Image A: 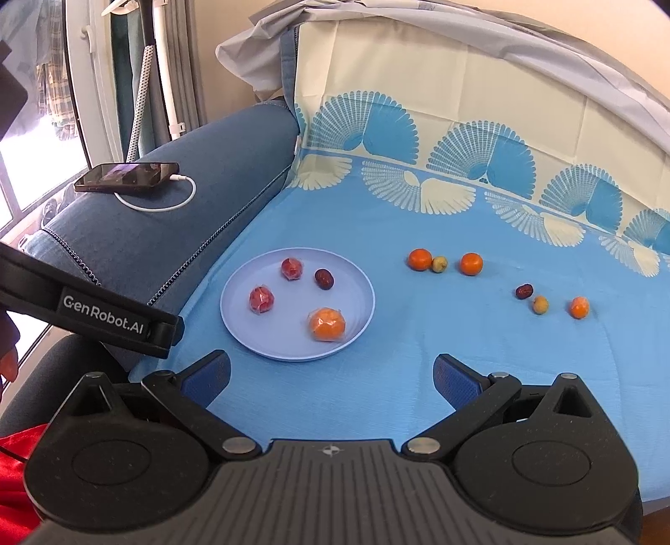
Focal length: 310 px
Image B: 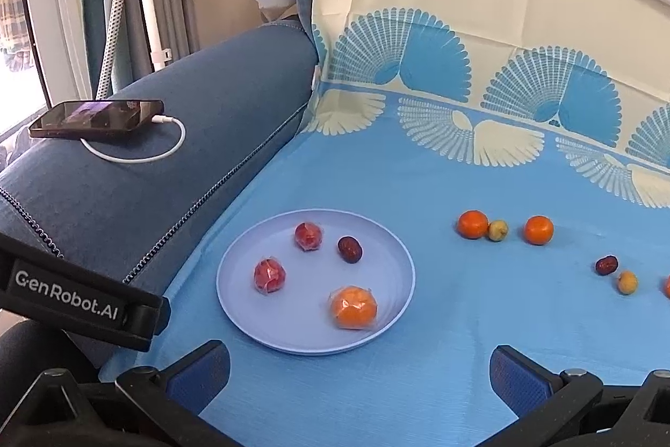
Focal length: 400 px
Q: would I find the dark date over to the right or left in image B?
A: Right
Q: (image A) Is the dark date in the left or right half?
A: Right
